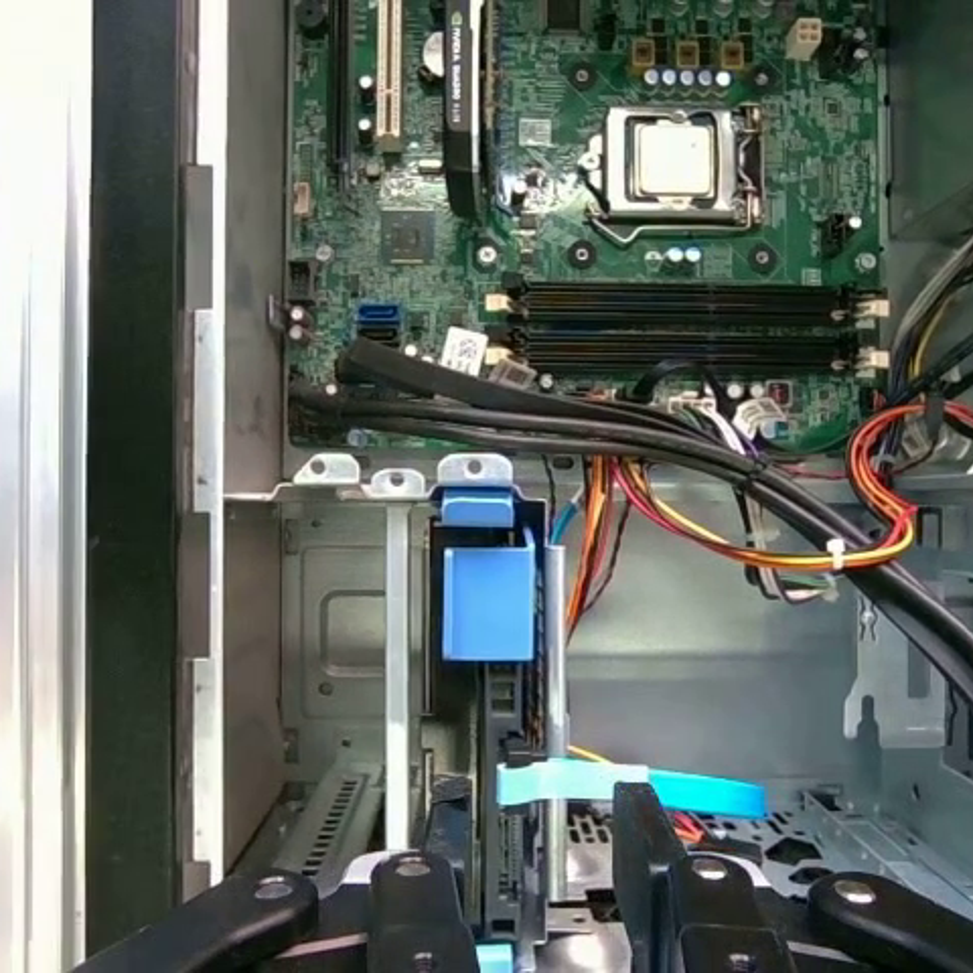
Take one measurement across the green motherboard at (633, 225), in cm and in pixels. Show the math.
True size: about 24.5 cm
Endpoints: (288, 225), (880, 225)
Apparent size = 880 - 288 = 592 px
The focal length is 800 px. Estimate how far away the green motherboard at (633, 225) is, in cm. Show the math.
Distance = focal length * true size / apparent size = 800 * 24.5 / 592 = 33.1 cm
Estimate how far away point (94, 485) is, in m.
0.166
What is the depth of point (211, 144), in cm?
17.5
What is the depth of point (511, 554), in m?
0.186
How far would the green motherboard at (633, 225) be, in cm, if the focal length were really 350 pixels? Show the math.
Distance = focal length * true size / apparent size = 350 * 24.5 / 592 = 14.5 cm
